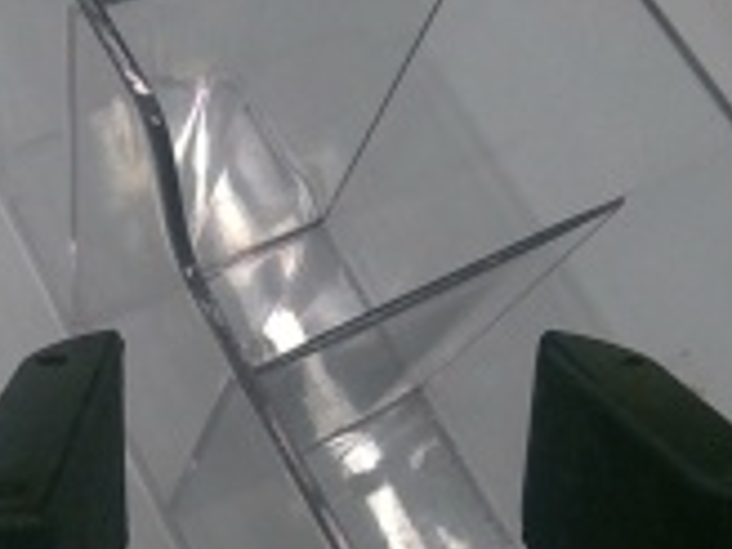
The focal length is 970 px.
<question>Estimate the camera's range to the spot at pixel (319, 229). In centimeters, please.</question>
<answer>21.8 cm</answer>
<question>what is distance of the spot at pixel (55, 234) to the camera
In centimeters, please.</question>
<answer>17.9 cm</answer>
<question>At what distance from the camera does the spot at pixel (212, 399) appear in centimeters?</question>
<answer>9.8 cm</answer>
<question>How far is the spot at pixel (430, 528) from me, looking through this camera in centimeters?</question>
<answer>19.7 cm</answer>
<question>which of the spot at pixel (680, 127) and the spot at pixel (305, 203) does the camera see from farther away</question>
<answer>The spot at pixel (305, 203)</answer>
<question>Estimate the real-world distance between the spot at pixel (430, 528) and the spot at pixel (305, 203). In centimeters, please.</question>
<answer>7.6 cm</answer>
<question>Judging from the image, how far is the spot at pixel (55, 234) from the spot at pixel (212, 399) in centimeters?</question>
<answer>9.3 cm</answer>
